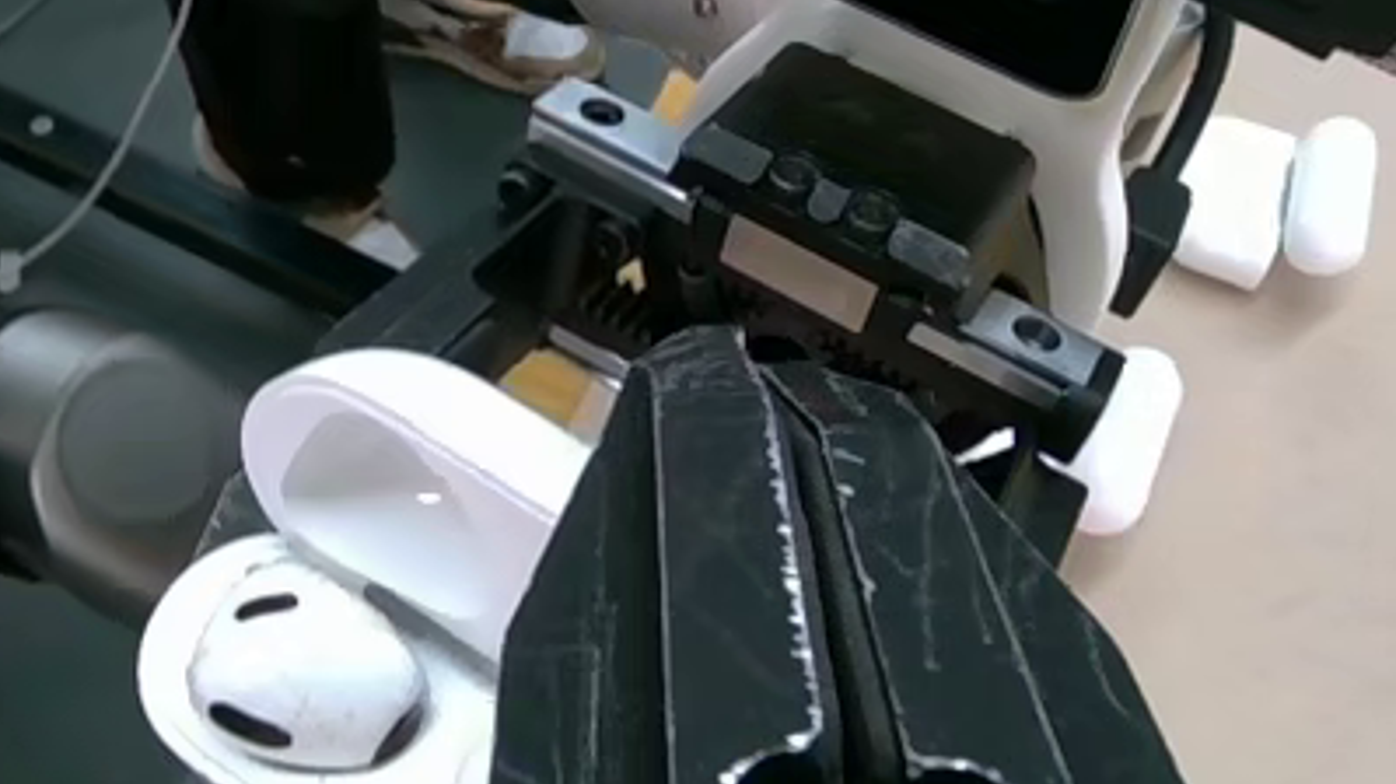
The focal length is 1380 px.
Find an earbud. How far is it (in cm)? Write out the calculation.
Position in the image: (306, 677)
Edge pixels: (217, 614), (402, 746)
Size in the image = sqrt((402 - 217)^2 + (746 - 614)^2) = 227 px
Real size: about 1.9 cm
Distance = focal length * real size / size in the image = 1380 * 1.9 / 227 = 11.6 cm
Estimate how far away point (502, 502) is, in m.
0.112
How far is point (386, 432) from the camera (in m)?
0.116
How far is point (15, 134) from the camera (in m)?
1.138
